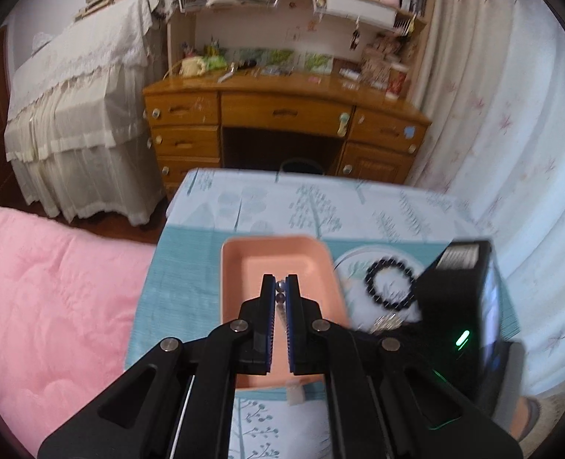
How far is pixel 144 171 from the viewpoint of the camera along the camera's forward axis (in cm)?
97.3

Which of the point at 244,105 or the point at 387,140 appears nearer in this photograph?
the point at 244,105

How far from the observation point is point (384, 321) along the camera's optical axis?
258 millimetres

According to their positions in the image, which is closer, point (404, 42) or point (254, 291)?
point (254, 291)

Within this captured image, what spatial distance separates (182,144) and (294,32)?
859 millimetres

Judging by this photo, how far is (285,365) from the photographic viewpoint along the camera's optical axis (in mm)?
219

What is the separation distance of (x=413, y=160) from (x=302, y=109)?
0.539 metres

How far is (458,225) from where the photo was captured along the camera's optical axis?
1.321ft

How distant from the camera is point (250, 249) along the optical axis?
11.54 inches

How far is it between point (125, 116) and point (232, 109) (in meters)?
0.503

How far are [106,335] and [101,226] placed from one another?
105.7 centimetres

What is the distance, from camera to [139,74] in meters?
0.682

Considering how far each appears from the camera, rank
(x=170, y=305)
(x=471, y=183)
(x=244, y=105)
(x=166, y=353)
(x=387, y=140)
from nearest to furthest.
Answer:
(x=166, y=353)
(x=170, y=305)
(x=471, y=183)
(x=244, y=105)
(x=387, y=140)

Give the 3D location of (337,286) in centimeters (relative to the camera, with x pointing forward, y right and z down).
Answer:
(24.5, 6.1, 6.4)

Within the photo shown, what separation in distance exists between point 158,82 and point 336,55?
3.097 ft

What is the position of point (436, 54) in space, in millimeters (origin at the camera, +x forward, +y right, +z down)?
(607, 701, -779)

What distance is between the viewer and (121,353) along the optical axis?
0.948 feet

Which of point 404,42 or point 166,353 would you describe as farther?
point 404,42

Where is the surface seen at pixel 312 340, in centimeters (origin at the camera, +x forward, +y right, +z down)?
(7.6, 1.1, 4.1)

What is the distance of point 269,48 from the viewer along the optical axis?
0.965 meters

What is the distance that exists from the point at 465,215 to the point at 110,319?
2.698ft

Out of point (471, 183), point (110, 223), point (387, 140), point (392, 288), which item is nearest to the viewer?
point (392, 288)

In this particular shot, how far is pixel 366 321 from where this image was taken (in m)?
0.262
